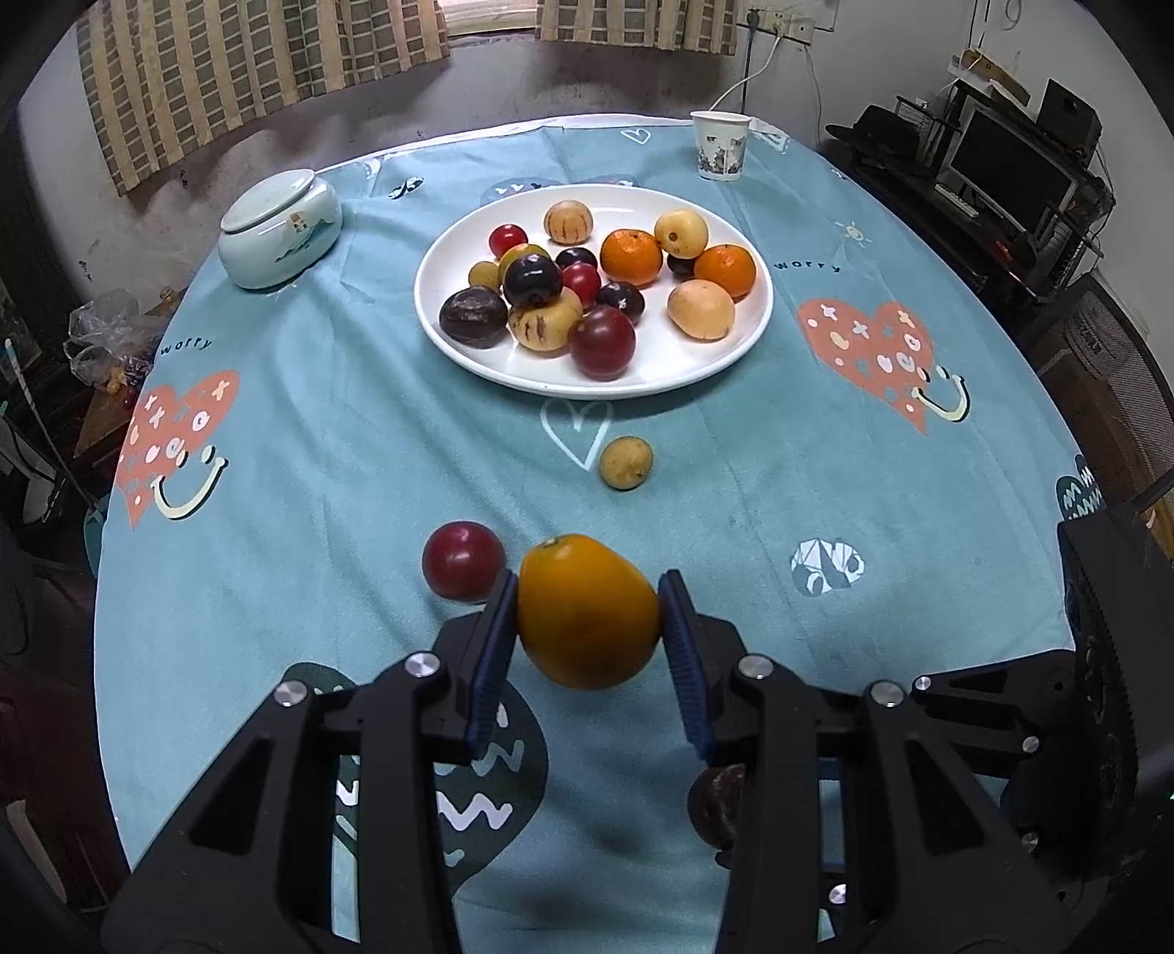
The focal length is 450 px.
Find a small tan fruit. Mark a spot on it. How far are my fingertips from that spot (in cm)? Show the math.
Where the fingertips would meet: at (586, 583), depth ≈ 13.1 cm
Small tan fruit: at (626, 461), depth ≈ 22.6 cm
Forward = object depth - fingertip depth = 22.6 - 13.1 = 9.5 cm
Right of the fingertips ≈ 2.0 cm
Down from the fingertips ≈ -3.7 cm
Straight-line distance = √(forward² + right² + down²) = √(9.5² + 2.0² + (-3.7)²) = 10.4 cm
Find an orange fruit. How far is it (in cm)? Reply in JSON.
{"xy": [588, 613], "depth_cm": 10.2}
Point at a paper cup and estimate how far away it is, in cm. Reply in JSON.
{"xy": [721, 145], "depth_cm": 40.0}
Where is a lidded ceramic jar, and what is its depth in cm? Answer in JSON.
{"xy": [279, 228], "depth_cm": 29.0}
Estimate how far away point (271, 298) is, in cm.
32.5
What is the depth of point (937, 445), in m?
0.261
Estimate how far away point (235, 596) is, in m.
0.192
